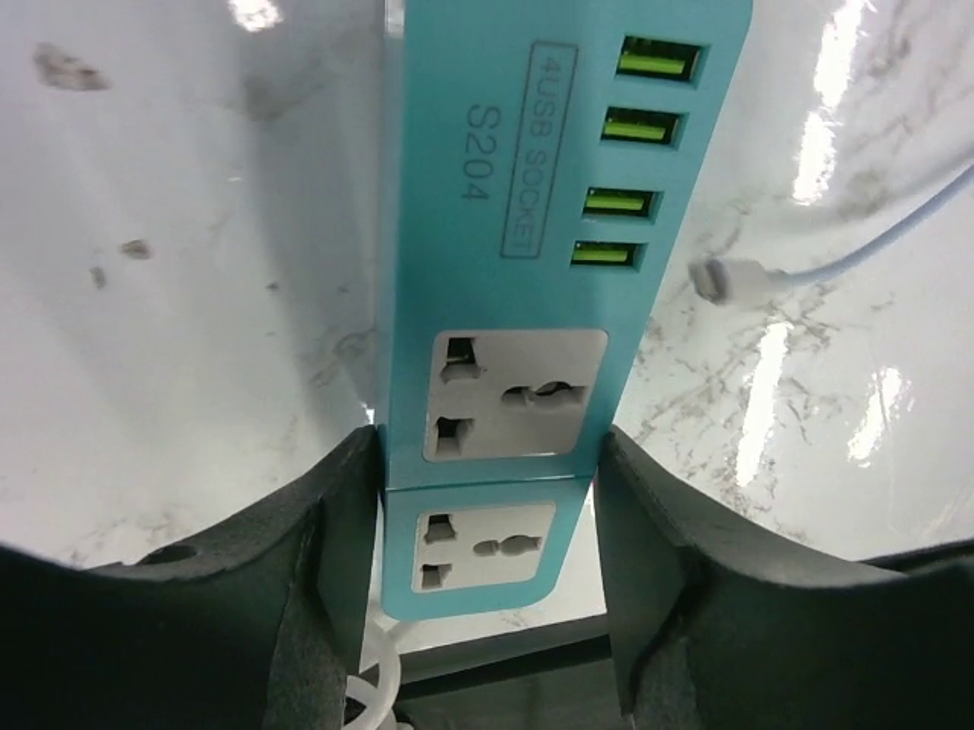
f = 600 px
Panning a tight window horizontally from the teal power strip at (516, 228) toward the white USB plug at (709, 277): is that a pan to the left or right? right
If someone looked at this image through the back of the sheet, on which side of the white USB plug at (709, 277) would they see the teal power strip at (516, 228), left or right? right
